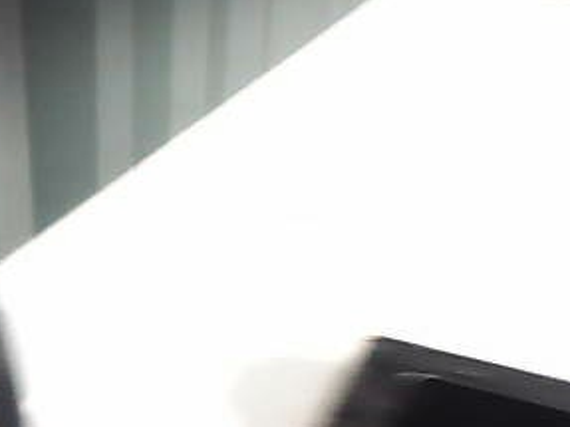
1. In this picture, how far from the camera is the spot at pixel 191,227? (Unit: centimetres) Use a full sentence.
Relative to the camera, the spot at pixel 191,227 sits at a depth of 48.1 cm.
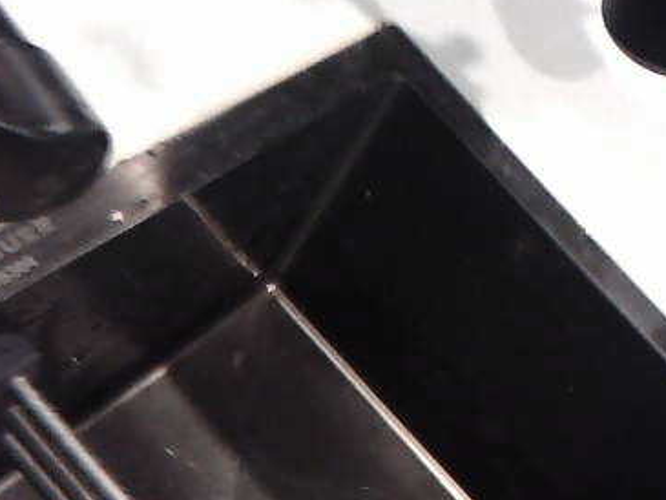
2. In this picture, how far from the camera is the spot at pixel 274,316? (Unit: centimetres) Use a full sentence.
Relative to the camera, the spot at pixel 274,316 sits at a depth of 56.6 cm.
